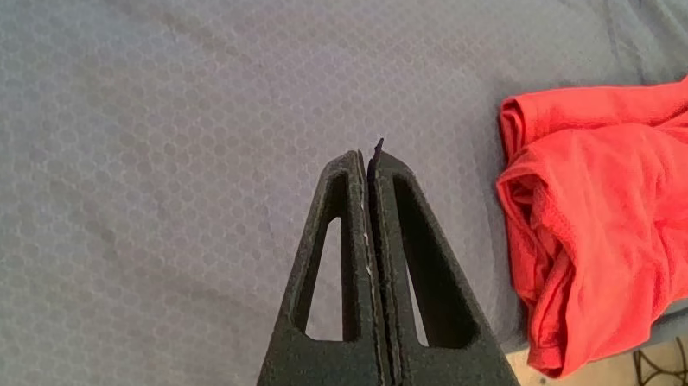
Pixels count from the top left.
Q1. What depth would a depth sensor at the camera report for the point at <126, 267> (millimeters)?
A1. 231

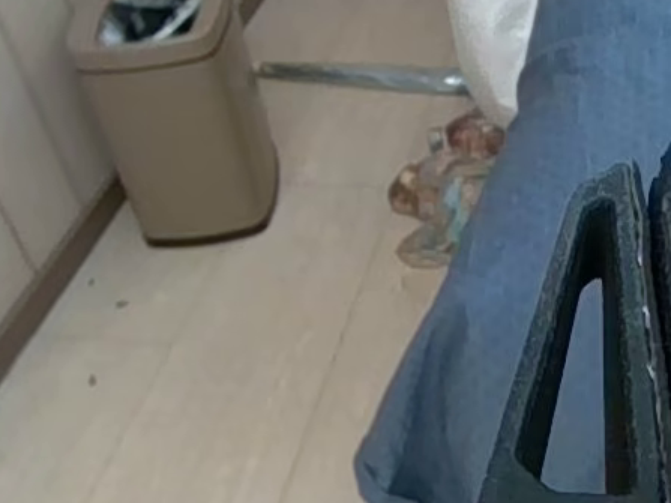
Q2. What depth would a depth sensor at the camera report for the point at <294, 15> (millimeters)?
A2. 1483

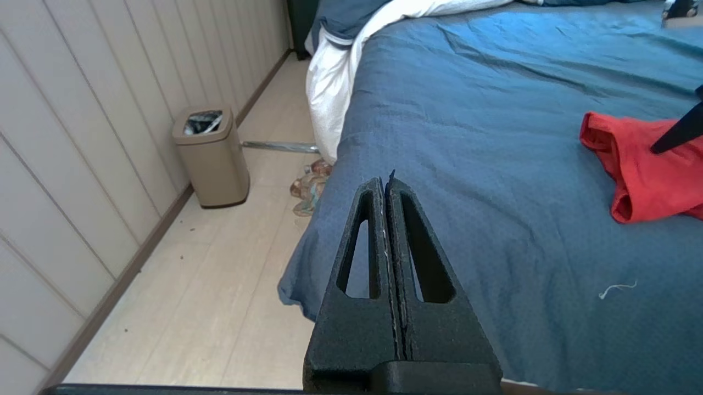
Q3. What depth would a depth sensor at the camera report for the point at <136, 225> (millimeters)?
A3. 906

